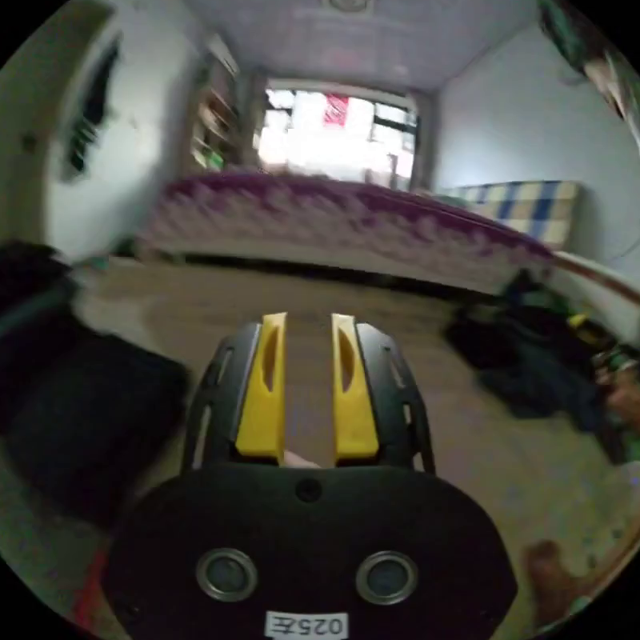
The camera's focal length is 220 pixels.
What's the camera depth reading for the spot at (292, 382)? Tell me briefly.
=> Close to 87.3 centimetres.
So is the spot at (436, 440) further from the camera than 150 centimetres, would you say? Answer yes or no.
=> No.
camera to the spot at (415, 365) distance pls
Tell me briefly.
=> 105.8 centimetres.
